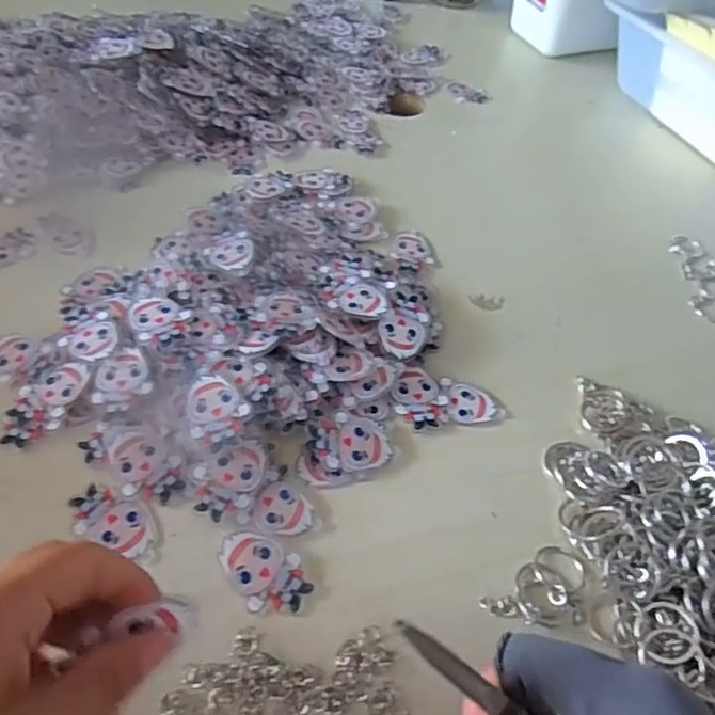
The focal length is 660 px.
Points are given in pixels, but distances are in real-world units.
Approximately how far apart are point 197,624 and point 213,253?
223 millimetres

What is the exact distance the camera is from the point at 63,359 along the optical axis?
0.359 m

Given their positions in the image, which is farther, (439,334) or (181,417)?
(439,334)

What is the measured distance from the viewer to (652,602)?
0.300 metres

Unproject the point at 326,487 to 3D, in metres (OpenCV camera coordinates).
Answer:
(-0.016, 0.065, 0.333)

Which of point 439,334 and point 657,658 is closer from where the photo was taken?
point 657,658

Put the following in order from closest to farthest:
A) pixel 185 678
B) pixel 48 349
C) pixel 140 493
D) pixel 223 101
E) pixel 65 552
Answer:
pixel 65 552
pixel 185 678
pixel 140 493
pixel 48 349
pixel 223 101

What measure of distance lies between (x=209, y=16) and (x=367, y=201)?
0.349m

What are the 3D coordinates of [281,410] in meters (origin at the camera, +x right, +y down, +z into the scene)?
(-0.040, 0.027, 0.344)

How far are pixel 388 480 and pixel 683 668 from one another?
14.9cm

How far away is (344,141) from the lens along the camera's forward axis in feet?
1.782

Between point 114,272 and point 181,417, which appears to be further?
point 114,272

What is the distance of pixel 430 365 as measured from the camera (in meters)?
0.388

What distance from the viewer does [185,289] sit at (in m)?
0.402

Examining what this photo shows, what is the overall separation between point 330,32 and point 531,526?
543 millimetres

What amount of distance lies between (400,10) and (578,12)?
20.5cm

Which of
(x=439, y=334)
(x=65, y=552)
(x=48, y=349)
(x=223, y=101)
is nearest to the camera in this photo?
(x=65, y=552)

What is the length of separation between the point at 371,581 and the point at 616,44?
59.3cm

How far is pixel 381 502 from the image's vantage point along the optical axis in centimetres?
33.1

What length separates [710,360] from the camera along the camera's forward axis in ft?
1.363

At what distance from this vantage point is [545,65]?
2.263ft

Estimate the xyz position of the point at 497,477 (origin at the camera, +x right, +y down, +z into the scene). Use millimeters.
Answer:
(73, 62, 346)

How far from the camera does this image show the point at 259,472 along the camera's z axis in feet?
1.074
